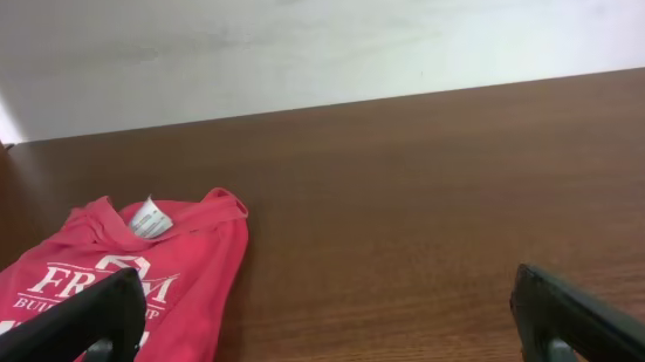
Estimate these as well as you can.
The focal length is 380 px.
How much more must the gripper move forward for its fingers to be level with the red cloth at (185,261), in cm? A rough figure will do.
approx. 16 cm
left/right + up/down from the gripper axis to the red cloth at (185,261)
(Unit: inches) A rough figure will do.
left by 5 in, then down by 6 in
